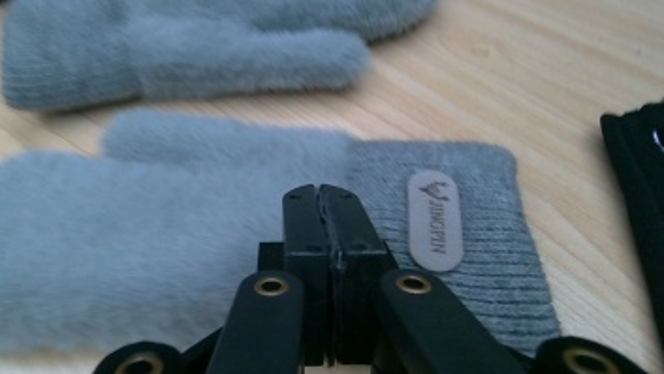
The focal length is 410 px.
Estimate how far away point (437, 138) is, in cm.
18.8
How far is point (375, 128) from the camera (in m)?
0.19
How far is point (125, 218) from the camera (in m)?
0.14
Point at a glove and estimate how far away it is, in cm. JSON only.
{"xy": [157, 32], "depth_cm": 19.2}
